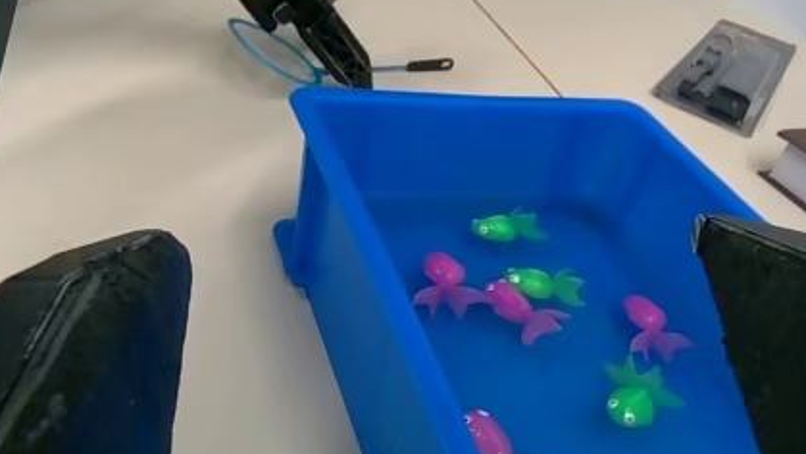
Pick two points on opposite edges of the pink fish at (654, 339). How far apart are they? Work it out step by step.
Physical size ≈ 3.2 cm
Edges: (624, 305), (671, 359)
Size in pixels = sqrt((671 - 624)^2 + (359 - 305)^2) = 72 px
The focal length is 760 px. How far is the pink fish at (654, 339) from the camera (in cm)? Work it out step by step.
Depth = focal length * physical size / size in pixels = 760 * 3.2 / 72 = 33.8 cm
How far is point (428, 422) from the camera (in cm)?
21.3
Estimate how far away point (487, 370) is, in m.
0.313
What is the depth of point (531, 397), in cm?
30.6
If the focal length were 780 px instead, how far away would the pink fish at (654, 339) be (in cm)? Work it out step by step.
Depth = focal length * physical size / size in pixels = 780 * 3.2 / 72 = 34.7 cm
